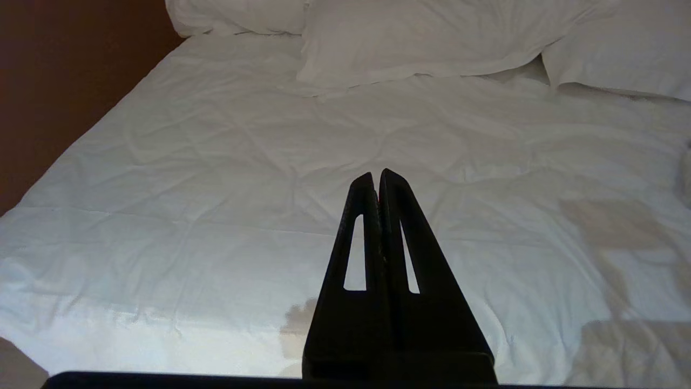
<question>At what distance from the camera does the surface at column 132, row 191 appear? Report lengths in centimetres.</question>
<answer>63.5 cm</answer>
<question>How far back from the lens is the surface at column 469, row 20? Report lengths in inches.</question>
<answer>34.0 in</answer>
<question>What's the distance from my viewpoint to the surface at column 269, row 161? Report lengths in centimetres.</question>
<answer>68.9 cm</answer>
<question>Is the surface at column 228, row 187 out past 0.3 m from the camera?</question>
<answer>yep</answer>
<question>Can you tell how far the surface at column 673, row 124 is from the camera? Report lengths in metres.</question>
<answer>0.735 m</answer>
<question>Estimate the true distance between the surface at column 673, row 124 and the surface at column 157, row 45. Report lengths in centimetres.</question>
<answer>245.9 cm</answer>
